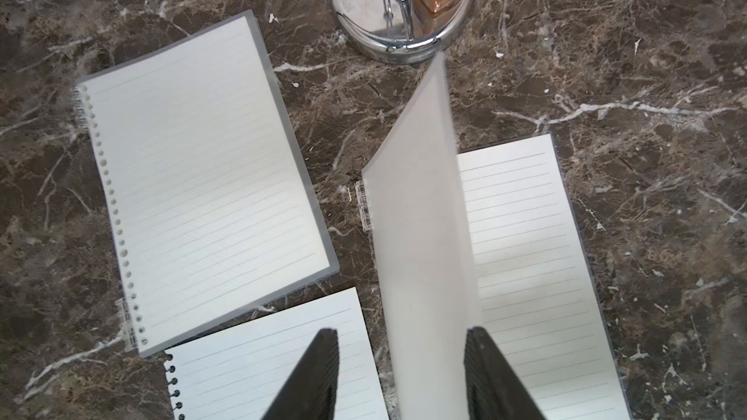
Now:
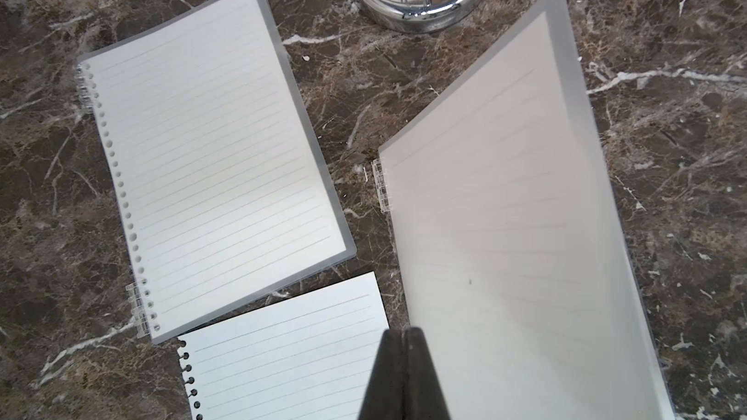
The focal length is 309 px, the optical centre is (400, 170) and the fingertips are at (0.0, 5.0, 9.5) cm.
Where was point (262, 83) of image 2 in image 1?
[254, 107]
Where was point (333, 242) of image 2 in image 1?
[317, 259]
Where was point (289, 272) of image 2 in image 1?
[275, 287]
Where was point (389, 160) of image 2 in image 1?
[370, 182]
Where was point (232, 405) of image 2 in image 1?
[217, 417]
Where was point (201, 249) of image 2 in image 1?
[190, 265]
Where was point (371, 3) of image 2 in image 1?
[357, 36]
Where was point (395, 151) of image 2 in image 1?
[377, 173]
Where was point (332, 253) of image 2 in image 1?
[317, 269]
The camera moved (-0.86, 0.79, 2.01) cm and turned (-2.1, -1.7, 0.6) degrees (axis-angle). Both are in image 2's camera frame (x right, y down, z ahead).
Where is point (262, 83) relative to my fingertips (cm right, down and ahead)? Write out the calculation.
Match in image 1: (254, 107)
Lens distortion: small, but non-square pixels can throw off triangulation
Depth by eye ≈ 28.4 cm
Right of the camera ≈ -12.7 cm
Down from the camera ≈ -7.5 cm
From the fingertips = (right, down, depth) - fingertips = (-12.7, -7.5, 28.4) - (0.0, 5.0, 9.5) = (-12.7, -12.5, 18.9) cm
Between the fingers? no
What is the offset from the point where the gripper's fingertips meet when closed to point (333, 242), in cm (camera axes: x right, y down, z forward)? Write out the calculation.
Match in image 1: (317, 259)
Lens distortion: small
Without the rotation = (317, 259) rotated by (2.1, 1.7, -0.6) degrees = (328, 247)
Parallax in x = 328 - 333 = -5 px, too small to triangulate
Depth by eye ≈ 26.0 cm
Right of the camera ≈ -5.7 cm
Down from the camera ≈ 5.7 cm
From the fingertips = (right, down, depth) - fingertips = (-5.7, 5.7, 26.0) - (0.0, 5.0, 9.5) = (-5.7, 0.7, 16.5) cm
Between the fingers? no
